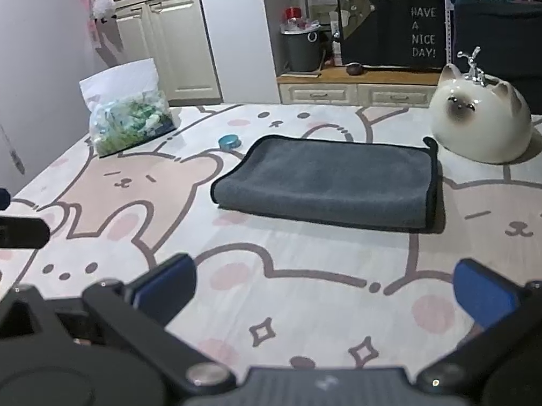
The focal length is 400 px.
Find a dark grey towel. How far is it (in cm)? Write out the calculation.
Pixel: (357, 185)
Endpoints: (215, 181), (439, 184)
Apparent span = sqrt((439 - 215)^2 + (184 - 181)^2) = 224 px
Real span: about 30.7 cm
Distance = focal length * real span / apparent span = 400 * 30.7 / 224 = 54.8 cm
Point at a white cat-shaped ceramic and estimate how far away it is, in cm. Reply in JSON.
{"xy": [480, 115], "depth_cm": 53.9}
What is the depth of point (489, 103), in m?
0.53
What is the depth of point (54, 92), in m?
1.00
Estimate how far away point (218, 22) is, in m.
2.31
